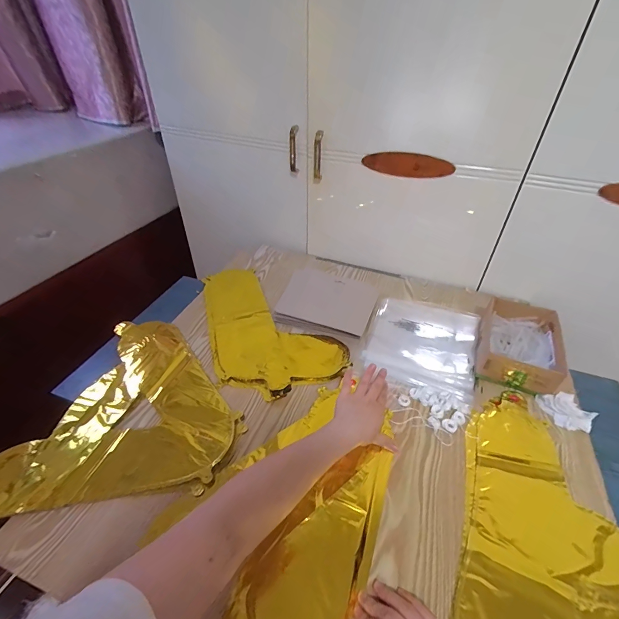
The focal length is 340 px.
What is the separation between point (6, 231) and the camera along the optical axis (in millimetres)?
829

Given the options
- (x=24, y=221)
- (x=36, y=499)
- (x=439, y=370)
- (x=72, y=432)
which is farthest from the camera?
(x=24, y=221)

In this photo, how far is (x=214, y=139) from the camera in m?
1.144

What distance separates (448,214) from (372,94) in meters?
0.312

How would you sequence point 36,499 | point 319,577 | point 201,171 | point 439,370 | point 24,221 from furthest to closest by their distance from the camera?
1. point 201,171
2. point 24,221
3. point 439,370
4. point 36,499
5. point 319,577

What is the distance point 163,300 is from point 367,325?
1.645 feet

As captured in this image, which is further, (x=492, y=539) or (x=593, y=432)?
(x=593, y=432)

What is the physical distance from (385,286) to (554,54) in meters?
0.520

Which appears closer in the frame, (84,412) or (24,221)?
(84,412)

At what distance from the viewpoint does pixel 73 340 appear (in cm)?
101.0

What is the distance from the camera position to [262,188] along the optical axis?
1.346 m

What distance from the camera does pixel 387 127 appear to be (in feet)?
2.374

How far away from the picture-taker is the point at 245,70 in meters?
1.128

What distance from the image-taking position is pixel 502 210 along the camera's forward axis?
739 mm

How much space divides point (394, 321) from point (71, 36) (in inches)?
56.38

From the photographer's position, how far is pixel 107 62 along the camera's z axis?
41.75 inches

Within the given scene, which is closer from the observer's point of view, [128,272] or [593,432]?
[593,432]

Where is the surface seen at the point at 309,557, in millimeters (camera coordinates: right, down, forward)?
(0, 310, 422)

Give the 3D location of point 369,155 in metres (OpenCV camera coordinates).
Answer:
(0.134, -0.342, 0.747)

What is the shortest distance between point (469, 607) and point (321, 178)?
2.653 ft

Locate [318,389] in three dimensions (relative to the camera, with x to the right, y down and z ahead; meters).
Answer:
(0.016, 0.143, 0.606)

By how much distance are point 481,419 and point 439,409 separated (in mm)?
70

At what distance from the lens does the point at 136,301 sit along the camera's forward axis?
1111 mm
